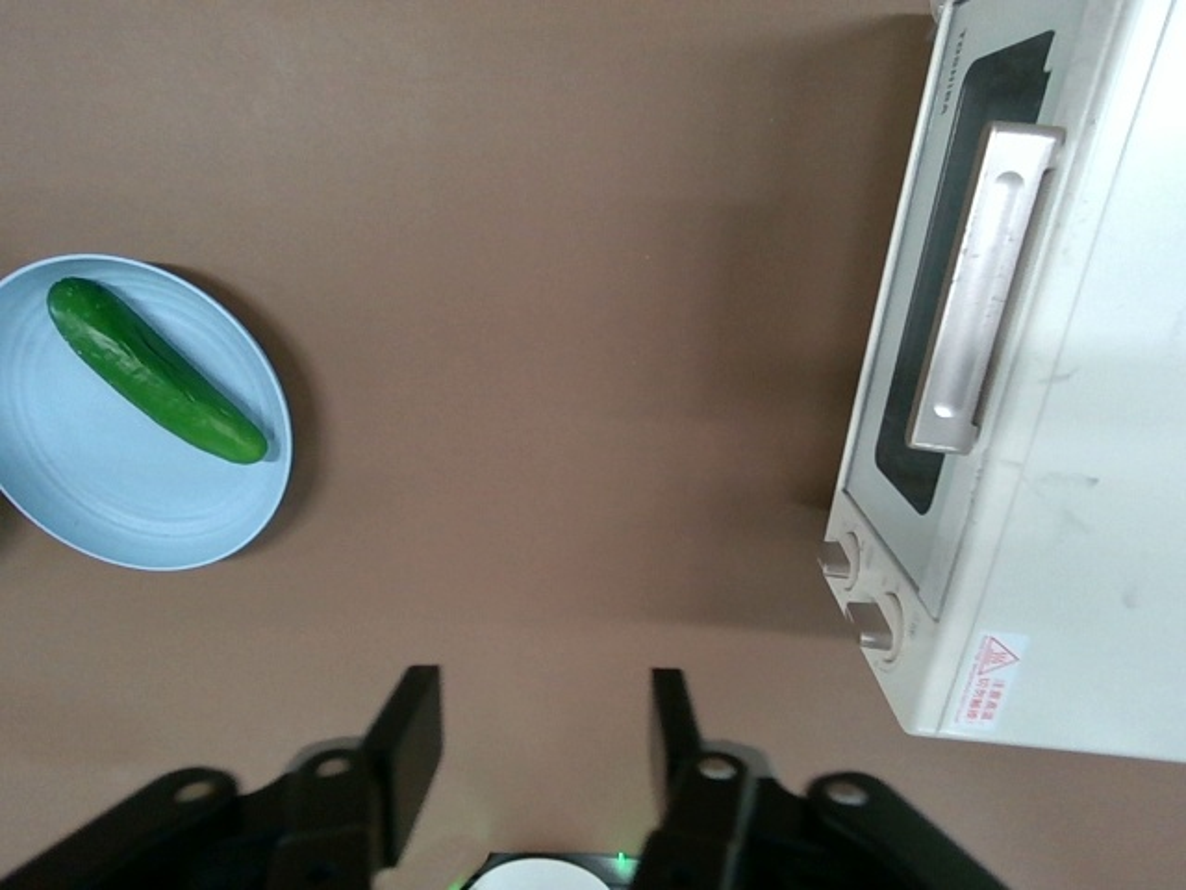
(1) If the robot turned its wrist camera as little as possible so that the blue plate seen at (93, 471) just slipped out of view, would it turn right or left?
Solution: right
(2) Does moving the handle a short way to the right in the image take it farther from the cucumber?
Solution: yes
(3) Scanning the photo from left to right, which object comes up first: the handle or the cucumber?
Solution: the cucumber
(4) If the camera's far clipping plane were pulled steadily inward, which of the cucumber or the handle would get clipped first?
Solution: the cucumber
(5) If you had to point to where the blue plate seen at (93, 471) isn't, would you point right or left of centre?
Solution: right
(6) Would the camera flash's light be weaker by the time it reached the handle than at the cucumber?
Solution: no
